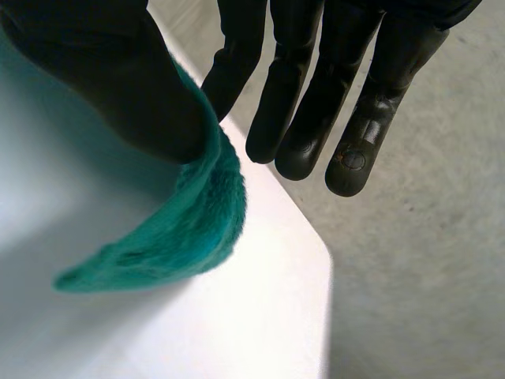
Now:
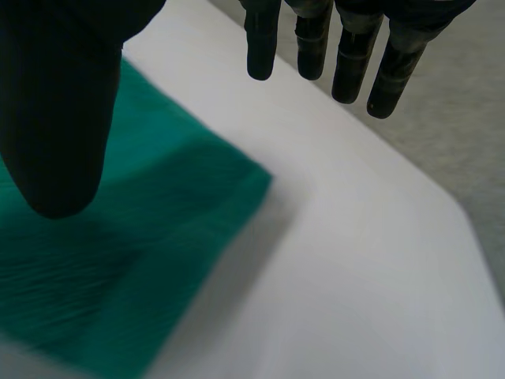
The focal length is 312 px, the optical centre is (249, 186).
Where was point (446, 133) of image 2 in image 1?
[331, 200]
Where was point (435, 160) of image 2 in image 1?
[321, 218]
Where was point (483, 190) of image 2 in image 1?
[348, 247]
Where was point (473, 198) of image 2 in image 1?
[341, 251]
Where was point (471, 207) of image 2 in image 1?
[339, 257]
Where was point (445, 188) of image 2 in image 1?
[325, 240]
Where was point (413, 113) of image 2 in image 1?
[313, 181]
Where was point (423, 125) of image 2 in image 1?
[318, 191]
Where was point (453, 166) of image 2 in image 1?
[332, 225]
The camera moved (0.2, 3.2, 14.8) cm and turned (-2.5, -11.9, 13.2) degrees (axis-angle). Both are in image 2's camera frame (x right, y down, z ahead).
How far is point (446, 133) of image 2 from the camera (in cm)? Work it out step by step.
In image 1: (331, 200)
Lens distortion: small
Without the rotation = (331, 200) rotated by (2.5, 11.9, -13.2) degrees = (404, 159)
Disparity in x = 404 - 446 = -42 px
Pixels from centre = 404 - 249 = 155 px
Depth = (focal length × move right - pixels from centre × move ahead) / disparity = (312 × 0.2 - 155 × 14.8) / (-42) = (62.4 - 2294) / (-42) = -2231.6 / (-42) = 53.1 cm
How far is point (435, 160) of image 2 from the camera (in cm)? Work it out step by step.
In image 1: (321, 218)
Lens distortion: small
Without the rotation = (321, 218) rotated by (2.5, 11.9, -13.2) degrees = (397, 180)
Disparity in x = 397 - 435 = -38 px
Pixels from centre = 397 - 249 = 148 px
Depth = (focal length × move right - pixels from centre × move ahead) / disparity = (312 × 0.2 - 148 × 14.8) / (-38) = (62.4 - 2190.4) / (-38) = -2128 / (-38) = 56.0 cm
